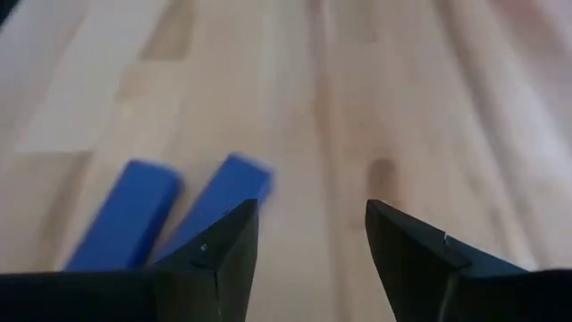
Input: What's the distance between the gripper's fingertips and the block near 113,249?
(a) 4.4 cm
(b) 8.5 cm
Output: b
